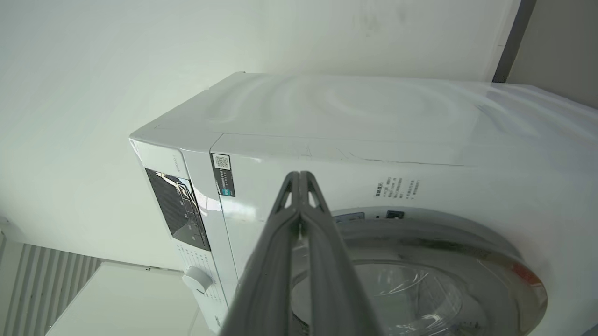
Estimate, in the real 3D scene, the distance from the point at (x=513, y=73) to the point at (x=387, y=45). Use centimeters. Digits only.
40
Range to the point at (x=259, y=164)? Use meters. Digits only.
0.29
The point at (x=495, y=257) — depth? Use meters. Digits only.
0.27
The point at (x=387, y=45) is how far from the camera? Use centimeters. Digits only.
72
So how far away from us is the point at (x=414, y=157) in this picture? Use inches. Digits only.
11
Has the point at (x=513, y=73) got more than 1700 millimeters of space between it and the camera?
No
